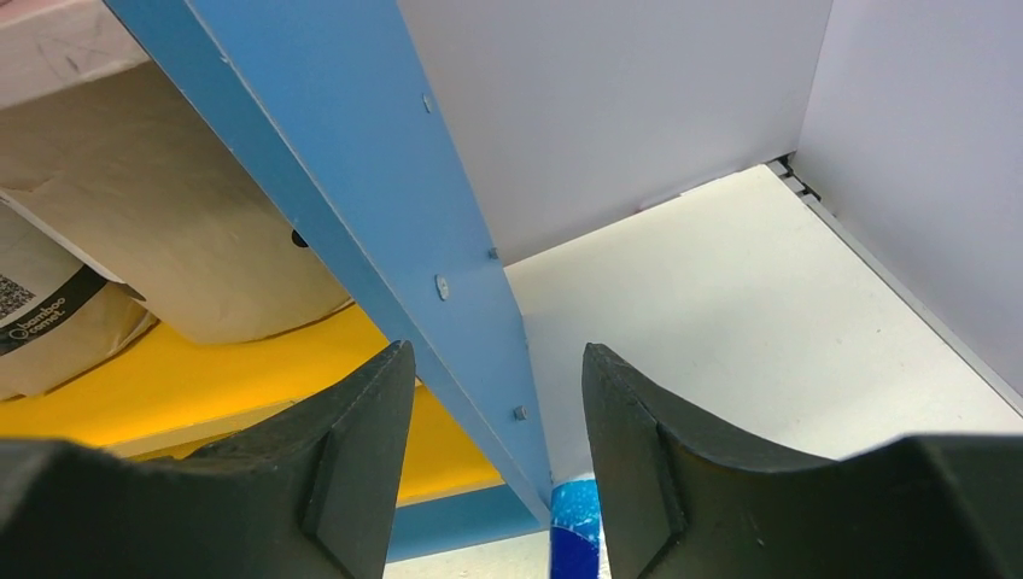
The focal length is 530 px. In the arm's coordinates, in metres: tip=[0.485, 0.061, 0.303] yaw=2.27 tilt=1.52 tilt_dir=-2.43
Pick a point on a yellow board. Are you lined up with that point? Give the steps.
Yellow board: at (179, 392)
Spot straight below the gripper: (583, 520)
Gap right in the picture ≈ -0.132 m
Gap up in the picture ≈ 0.013 m
Picture right, in the arm's axes = (cos(yaw), sin(yaw)) = (cos(2.27), sin(2.27)) = (-0.644, 0.765)
Picture up, in the arm's axes = (-sin(yaw), cos(yaw)) = (-0.765, -0.644)
Move = gap right × picture right + gap up × picture up = -0.132 × (-0.644, 0.765) + 0.013 × (-0.765, -0.644) = (0.075, -0.109) m
New position = tip + move = (0.485, 0.061) + (0.075, -0.109) = (0.560, -0.048) m
Length of the move = √(0.075² + (-0.109)²) = 0.132 m
Lined up (within 0.02 m)? 0.132 ≥ 0.02, so no
